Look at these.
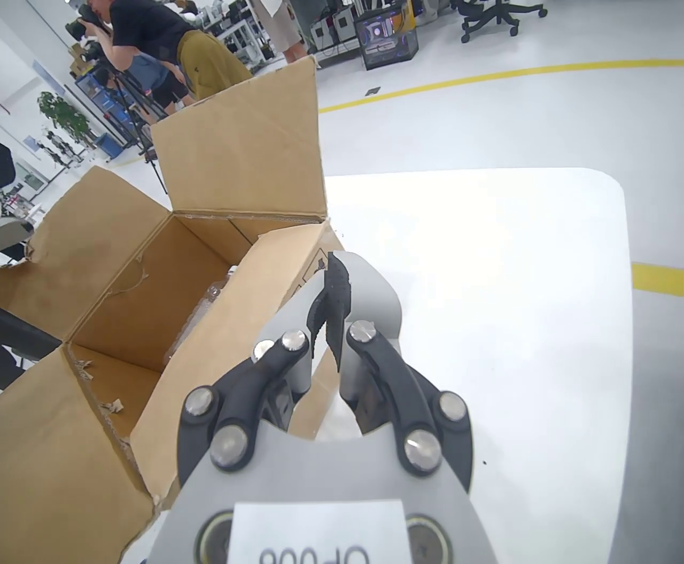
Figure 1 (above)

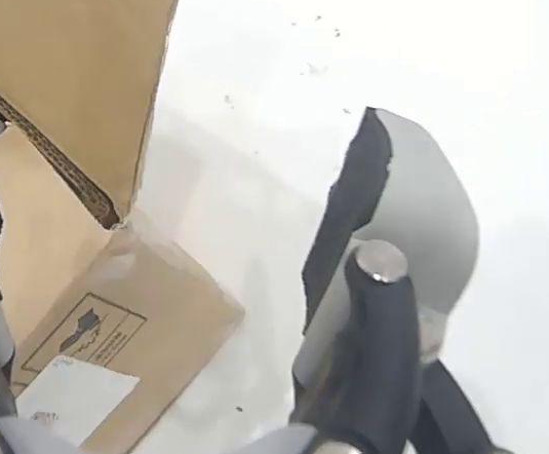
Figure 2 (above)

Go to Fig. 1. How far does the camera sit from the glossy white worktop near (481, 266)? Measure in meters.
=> Roughly 0.309 metres.
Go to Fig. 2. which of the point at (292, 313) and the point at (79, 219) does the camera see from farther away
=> The point at (292, 313).
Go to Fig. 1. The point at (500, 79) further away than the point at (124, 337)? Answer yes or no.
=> Yes.
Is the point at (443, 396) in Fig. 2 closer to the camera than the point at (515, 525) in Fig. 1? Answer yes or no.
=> Yes.
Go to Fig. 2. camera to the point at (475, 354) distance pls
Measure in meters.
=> Roughly 0.273 metres.
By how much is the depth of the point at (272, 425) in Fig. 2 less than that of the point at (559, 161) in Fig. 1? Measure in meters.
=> 0.792 metres.
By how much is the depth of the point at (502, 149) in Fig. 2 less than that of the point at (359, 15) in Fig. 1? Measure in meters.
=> 2.085 metres.
